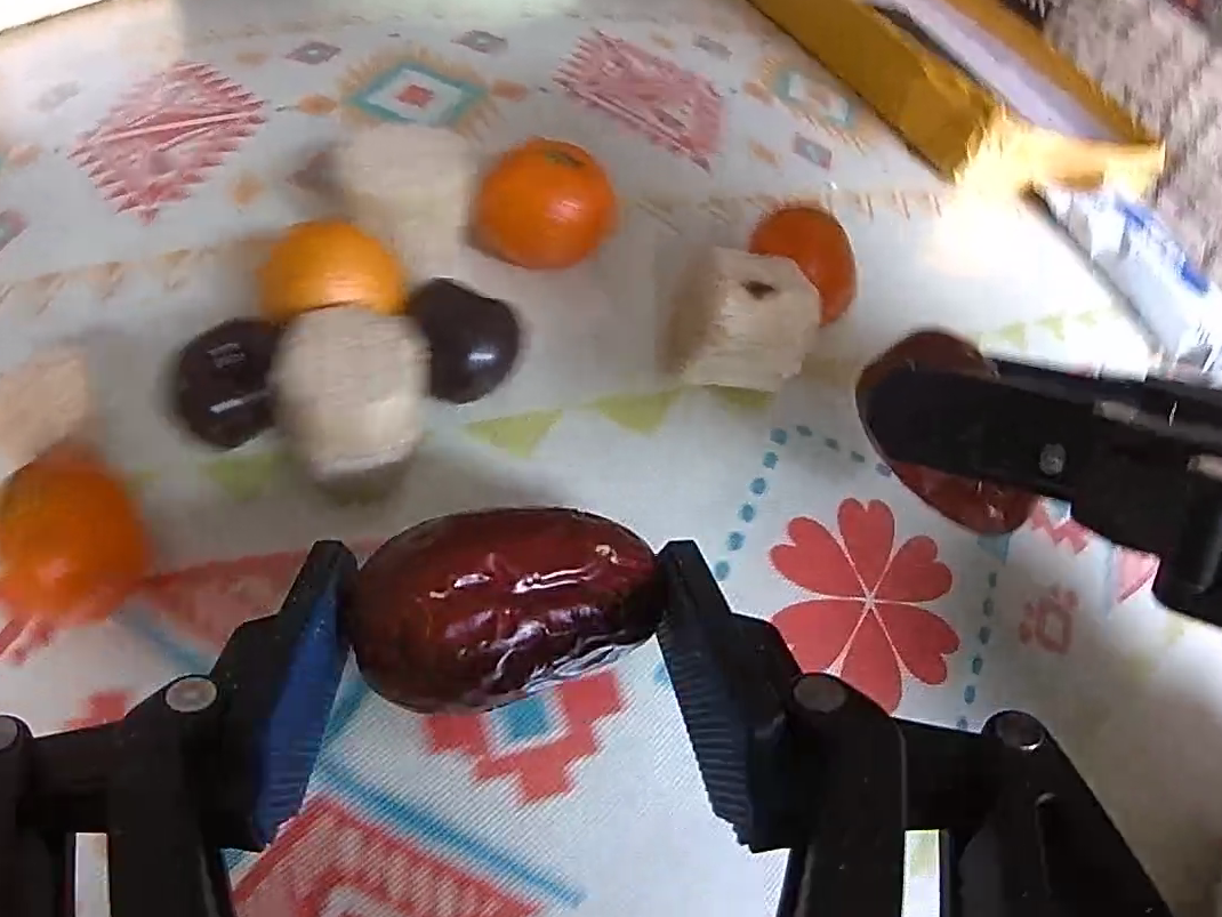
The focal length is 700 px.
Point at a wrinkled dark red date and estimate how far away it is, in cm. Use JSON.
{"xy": [509, 610], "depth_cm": 9.8}
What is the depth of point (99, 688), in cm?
11.2
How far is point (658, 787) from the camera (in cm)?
11.4
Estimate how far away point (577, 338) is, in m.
0.180
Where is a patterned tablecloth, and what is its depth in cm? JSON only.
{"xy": [852, 610], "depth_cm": 13.9}
